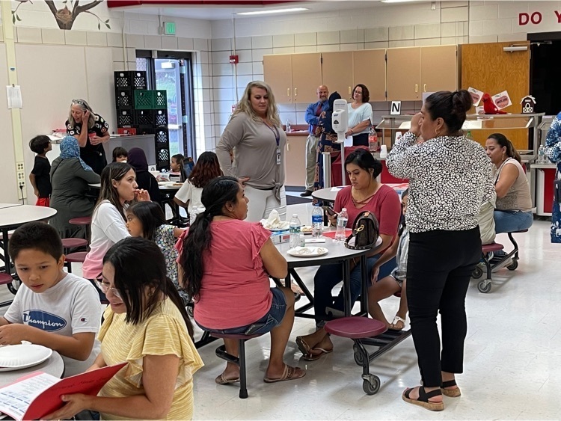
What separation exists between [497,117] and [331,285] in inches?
170

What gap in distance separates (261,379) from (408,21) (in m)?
8.46

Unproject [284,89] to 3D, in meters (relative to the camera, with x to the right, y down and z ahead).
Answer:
(0.07, -2.11, 12.22)

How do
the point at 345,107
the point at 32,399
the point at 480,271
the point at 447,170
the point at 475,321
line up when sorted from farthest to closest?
the point at 345,107 → the point at 480,271 → the point at 475,321 → the point at 447,170 → the point at 32,399

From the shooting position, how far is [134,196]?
459 centimetres

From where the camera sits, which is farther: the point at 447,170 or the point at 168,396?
the point at 447,170

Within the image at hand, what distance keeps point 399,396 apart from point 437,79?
794 cm

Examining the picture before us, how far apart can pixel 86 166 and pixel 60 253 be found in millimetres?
4518

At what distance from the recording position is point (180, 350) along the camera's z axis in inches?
87.5

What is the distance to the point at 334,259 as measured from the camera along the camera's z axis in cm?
402

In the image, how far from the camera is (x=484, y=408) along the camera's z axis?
3.67m

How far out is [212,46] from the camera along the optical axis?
43.1 feet

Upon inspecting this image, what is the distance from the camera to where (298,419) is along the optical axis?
3631 millimetres

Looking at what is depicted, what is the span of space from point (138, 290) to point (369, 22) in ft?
33.3

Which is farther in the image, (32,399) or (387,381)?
(387,381)

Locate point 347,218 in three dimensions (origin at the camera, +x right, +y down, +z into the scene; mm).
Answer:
(447, 55, 4688)

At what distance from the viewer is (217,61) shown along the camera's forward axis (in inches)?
518

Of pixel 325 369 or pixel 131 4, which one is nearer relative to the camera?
pixel 325 369

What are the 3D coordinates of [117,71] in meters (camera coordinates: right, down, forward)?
(-2.51, -2.15, 10.81)

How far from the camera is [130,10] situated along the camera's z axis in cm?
1088

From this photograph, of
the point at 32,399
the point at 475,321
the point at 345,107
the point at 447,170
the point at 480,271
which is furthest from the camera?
the point at 345,107

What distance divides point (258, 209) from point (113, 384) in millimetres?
3244

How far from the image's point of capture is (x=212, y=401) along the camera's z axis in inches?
152
